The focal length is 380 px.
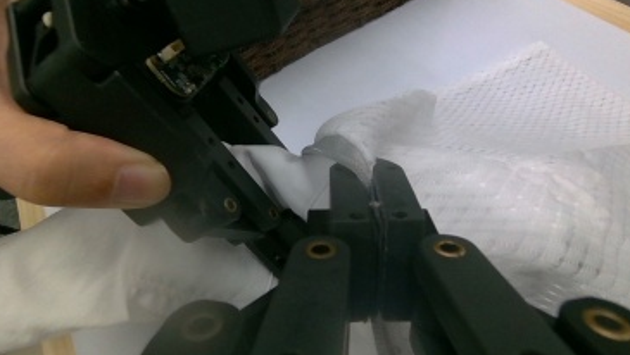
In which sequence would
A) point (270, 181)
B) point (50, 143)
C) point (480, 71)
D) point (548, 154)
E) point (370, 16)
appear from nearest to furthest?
point (50, 143) < point (270, 181) < point (548, 154) < point (480, 71) < point (370, 16)

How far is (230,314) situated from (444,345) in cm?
4.6

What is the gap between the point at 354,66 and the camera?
1.146 feet

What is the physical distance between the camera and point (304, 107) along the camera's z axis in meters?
0.333

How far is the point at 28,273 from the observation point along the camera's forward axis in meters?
0.150

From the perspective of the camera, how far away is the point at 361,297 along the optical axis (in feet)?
0.337

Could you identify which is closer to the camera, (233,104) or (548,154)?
(233,104)

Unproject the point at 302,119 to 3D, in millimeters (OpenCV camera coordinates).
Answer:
(-10, -50, 326)

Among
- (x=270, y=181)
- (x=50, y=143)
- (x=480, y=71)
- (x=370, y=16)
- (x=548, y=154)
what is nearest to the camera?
(x=50, y=143)

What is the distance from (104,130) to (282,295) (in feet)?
0.178

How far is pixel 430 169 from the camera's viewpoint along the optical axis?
0.596ft

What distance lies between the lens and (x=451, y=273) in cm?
8.0

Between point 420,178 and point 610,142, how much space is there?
18.6 centimetres

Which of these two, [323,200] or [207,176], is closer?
[207,176]

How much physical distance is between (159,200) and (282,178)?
52mm

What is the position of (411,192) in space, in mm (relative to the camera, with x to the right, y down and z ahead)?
(30, 4, 114)

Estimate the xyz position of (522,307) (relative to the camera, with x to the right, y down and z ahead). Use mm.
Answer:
(39, 24, 69)

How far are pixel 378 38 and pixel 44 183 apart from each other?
337 millimetres

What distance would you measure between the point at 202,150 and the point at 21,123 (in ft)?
0.122

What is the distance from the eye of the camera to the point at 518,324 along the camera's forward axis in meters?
0.065

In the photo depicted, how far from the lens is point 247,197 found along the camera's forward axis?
0.337ft

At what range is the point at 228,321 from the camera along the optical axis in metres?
0.071

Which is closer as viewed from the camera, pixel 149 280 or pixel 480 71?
pixel 149 280
